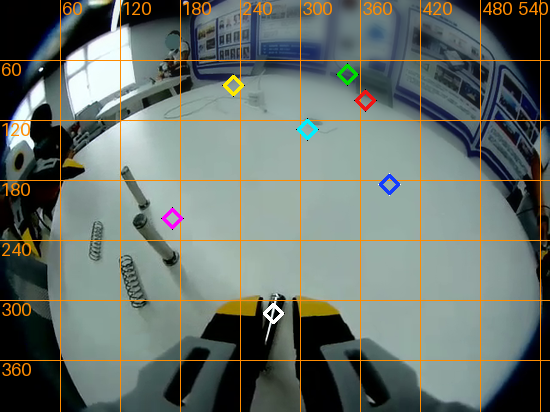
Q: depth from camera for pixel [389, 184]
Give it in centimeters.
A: I'd say 22.6 cm.
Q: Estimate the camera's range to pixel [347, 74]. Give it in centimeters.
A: Its depth is about 145.9 cm.
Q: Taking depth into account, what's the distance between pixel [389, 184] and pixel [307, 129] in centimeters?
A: Roughly 18.5 cm in a straight line.
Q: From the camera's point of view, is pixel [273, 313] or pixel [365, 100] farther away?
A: Pixel [365, 100] is further away.
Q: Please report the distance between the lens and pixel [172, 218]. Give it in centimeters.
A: About 17.2 cm.
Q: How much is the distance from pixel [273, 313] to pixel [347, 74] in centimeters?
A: Best guess: 220.0 cm.
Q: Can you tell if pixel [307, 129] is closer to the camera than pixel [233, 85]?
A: yes
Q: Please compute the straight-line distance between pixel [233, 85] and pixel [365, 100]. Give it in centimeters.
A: Around 57.2 cm.
